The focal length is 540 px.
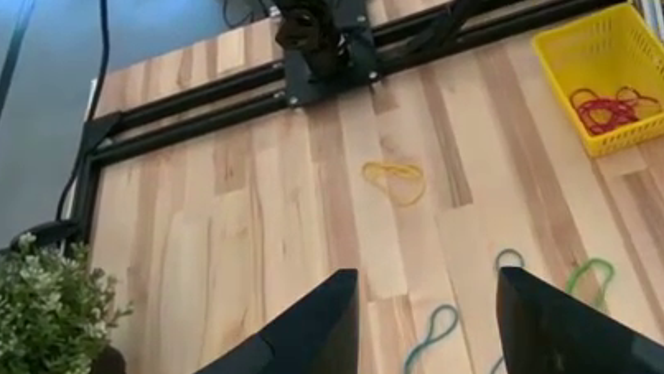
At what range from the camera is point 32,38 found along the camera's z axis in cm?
292.7

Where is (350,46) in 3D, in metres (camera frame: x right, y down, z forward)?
(0.025, -0.182, 0.701)

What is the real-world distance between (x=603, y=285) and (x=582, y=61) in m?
0.27

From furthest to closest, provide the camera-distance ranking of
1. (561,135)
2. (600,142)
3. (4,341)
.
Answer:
(561,135), (600,142), (4,341)

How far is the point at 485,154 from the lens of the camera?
586mm

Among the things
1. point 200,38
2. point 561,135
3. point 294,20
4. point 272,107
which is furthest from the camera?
point 200,38

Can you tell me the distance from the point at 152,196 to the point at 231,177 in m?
0.12

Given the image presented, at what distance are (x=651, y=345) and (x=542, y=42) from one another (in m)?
0.57

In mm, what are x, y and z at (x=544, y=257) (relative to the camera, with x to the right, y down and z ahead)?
(208, 69, 503)

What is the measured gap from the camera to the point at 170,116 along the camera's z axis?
2.617 feet

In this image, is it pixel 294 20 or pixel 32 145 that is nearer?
pixel 294 20

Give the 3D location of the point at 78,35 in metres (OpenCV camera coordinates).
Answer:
(-1.246, -0.749, 2.779)

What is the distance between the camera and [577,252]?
49.4cm

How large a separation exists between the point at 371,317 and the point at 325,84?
312mm

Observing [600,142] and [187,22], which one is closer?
[600,142]

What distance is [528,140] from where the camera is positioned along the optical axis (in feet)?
1.89

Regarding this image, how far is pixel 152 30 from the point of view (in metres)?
2.57

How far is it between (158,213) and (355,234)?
27.6 centimetres

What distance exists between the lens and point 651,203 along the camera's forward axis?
491mm

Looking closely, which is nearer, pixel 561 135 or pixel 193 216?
pixel 561 135

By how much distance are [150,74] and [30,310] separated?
0.48 m

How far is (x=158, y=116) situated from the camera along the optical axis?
0.80 m

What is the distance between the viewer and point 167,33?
2.52 meters
